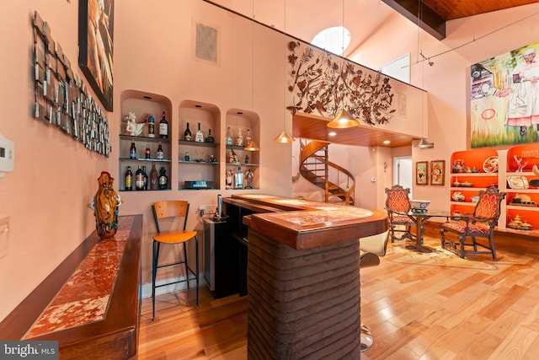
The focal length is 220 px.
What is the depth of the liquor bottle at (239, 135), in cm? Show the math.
Edge pixels: (239, 128), (239, 146)
Real size ≈ 29.3 cm
Size in the image = 146 − 128 = 18 px
Distance from the camera = focal length × real size ÷ size in the image = 220 × 29.3 ÷ 18 = 358.1 cm
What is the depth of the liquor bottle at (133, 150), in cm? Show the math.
Edge pixels: (133, 141), (133, 159)
Real size ≈ 22.5 cm
Size in the image = 159 − 141 = 18 px
Distance from the camera = focal length × real size ÷ size in the image = 220 × 22.5 ÷ 18 = 275.0 cm
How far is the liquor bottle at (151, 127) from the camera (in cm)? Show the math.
Edge pixels: (151, 115), (151, 137)
Real size ≈ 30.2 cm
Size in the image = 137 − 115 = 22 px
Distance from the camera = focal length × real size ÷ size in the image = 220 × 30.2 ÷ 22 = 302.0 cm
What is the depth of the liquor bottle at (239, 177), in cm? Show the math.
Edge pixels: (239, 166), (239, 189)
Real size ≈ 36.6 cm
Size in the image = 189 − 166 = 23 px
Distance from the camera = focal length × real size ÷ size in the image = 220 × 36.6 ÷ 23 = 350.1 cm
